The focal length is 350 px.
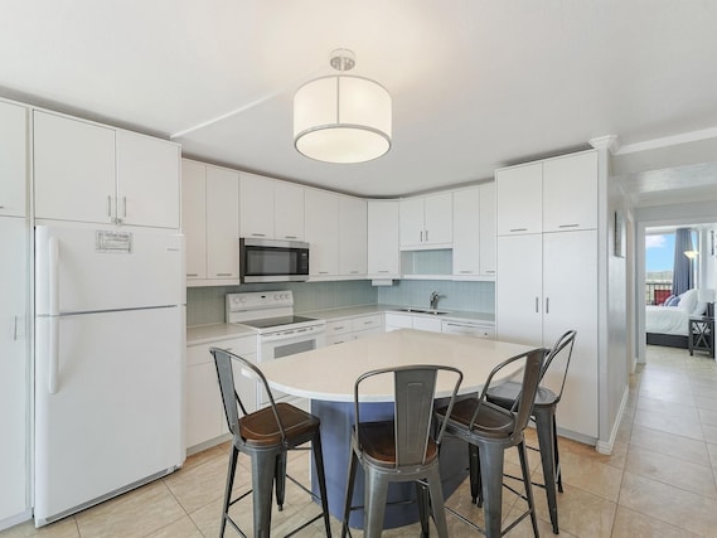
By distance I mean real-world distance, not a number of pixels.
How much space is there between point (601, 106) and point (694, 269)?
345 inches

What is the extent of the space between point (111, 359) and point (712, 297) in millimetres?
9020

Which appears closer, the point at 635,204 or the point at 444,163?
the point at 444,163

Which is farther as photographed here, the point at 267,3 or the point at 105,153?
the point at 105,153

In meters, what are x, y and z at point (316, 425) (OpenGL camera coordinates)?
(-0.20, -0.76, -1.68)

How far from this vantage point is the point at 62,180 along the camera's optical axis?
2096mm

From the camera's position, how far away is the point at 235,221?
3.32m

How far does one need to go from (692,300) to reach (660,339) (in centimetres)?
108

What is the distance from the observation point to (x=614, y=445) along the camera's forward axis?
9.32 feet

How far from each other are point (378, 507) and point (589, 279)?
2385 mm

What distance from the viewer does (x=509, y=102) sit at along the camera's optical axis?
2100 mm

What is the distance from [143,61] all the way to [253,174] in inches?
71.7

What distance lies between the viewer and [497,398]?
201 centimetres

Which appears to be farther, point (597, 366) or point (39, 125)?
point (597, 366)

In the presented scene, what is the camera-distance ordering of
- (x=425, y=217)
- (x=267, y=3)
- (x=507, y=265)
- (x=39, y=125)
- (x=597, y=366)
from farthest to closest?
1. (x=425, y=217)
2. (x=507, y=265)
3. (x=597, y=366)
4. (x=39, y=125)
5. (x=267, y=3)

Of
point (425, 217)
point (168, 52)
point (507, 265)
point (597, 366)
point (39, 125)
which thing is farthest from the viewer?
point (425, 217)

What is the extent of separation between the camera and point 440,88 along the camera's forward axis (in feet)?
6.36

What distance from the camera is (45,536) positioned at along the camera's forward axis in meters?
1.91

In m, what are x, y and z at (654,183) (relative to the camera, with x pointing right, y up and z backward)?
(2.87, 0.83, -3.38)

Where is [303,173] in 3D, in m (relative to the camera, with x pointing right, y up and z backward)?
(-0.58, 1.01, -3.66)

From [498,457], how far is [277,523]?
4.35 feet

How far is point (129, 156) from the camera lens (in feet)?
7.70

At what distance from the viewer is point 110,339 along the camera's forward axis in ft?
7.09
